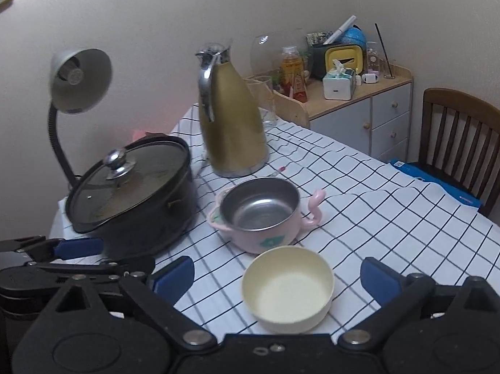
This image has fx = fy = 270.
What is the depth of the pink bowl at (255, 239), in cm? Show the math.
Real span ≈ 16.5 cm
Opposite edges: (216, 229), (323, 193)
Span in the image = √((323 - 216)² + (229 - 193)²) = 113 px
Distance = focal length · real span / span in the image = 270 · 16.5 / 113 = 39.4 cm
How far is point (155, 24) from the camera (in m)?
0.645
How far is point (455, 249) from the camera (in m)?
0.354
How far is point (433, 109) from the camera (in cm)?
93.1
